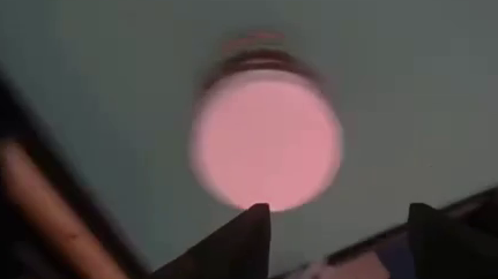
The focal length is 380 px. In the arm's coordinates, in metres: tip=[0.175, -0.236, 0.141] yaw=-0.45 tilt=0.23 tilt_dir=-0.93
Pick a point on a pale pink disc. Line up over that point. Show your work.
Pale pink disc: at (265, 146)
Spot straight below the gripper: (319, 177)
Offset right in the image ≈ -0.018 m
Offset up in the image ≈ 0.014 m
Image right, in the arm's axes = (cos(yaw), sin(yaw)) = (cos(-0.45), sin(-0.45)) = (0.900, -0.435)
Image up, in the arm's axes = (-sin(yaw), cos(yaw)) = (0.435, 0.900)
Move = offset right * image right + offset up * image up = -0.018 * (0.900, -0.435) + 0.014 * (0.435, 0.900) = (-0.010, 0.020) m
New position = tip + move = (0.175, -0.236) + (-0.010, 0.020) = (0.165, -0.216) m
Length of the move = sqrt((-0.010)^2 + 0.020^2) = 0.022 m
Lined up to begin with (within 0.02 m)? 0.022 >= 0.02, so no
